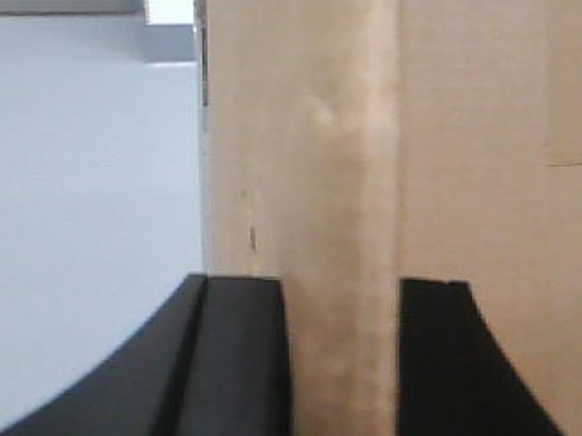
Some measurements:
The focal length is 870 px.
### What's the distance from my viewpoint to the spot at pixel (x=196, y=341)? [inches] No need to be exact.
4 inches

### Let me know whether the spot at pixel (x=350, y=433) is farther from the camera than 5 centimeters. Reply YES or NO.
YES

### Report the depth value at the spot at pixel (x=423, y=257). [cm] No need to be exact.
34 centimeters

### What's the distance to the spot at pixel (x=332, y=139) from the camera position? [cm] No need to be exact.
9 centimeters

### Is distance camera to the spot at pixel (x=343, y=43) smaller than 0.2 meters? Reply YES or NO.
YES

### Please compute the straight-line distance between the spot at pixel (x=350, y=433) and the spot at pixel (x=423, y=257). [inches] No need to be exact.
10 inches

